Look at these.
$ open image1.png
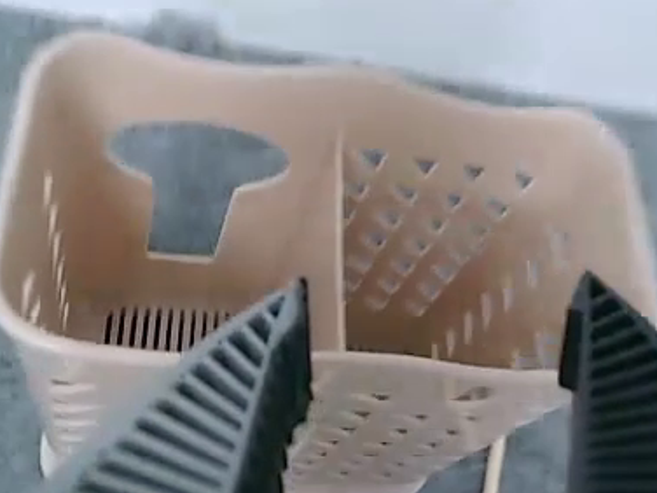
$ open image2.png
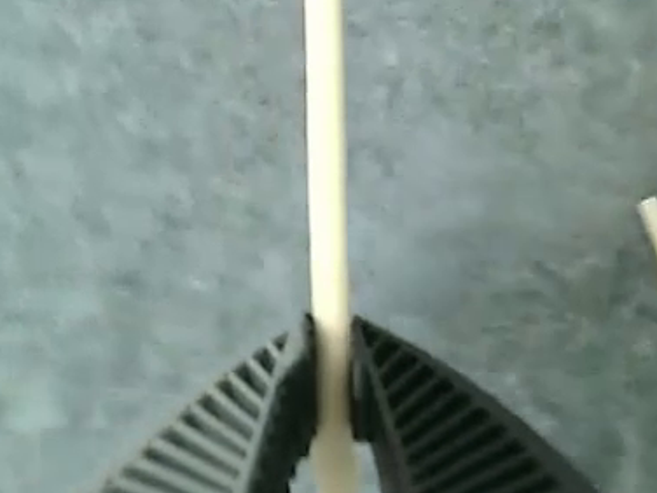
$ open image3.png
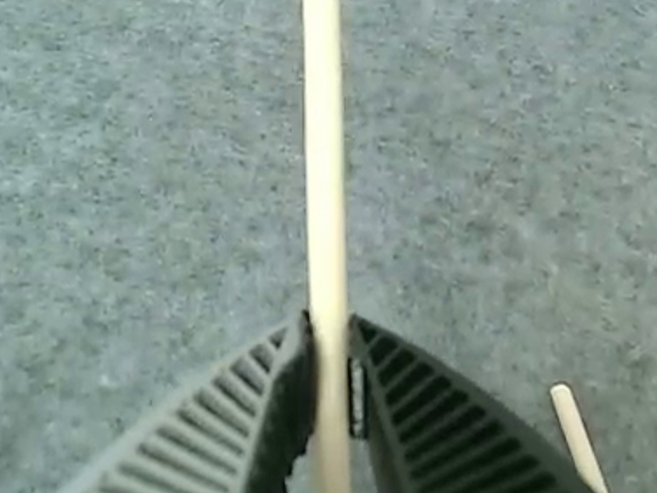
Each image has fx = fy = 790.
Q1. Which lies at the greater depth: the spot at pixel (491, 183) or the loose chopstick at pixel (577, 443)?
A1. The spot at pixel (491, 183) is the farther one.

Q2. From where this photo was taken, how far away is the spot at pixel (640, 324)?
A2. It's 0.229 m away.

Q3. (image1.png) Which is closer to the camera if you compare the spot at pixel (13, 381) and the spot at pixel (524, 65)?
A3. That's the spot at pixel (13, 381).

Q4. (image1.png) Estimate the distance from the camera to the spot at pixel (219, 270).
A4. About 0.355 m.

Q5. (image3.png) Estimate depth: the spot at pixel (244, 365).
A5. 0.113 m, roughly.

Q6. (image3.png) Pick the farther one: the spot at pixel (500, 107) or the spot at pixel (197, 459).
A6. the spot at pixel (500, 107)

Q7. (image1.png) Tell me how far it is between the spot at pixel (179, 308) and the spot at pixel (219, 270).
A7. Just about 0.032 m.

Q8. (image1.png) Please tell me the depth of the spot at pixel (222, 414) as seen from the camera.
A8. Somewhere near 0.102 m.

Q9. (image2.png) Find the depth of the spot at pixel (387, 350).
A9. 0.120 m from the camera.

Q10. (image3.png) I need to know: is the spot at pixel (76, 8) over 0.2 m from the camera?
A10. yep

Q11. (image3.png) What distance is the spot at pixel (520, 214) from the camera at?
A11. Approximately 0.247 m.

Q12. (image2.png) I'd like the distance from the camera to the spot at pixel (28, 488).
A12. 0.207 m, roughly.

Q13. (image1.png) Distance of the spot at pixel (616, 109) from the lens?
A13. The camera is 0.499 m from the spot at pixel (616, 109).

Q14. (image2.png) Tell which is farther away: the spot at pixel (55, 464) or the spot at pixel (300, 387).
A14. That would be the spot at pixel (55, 464).

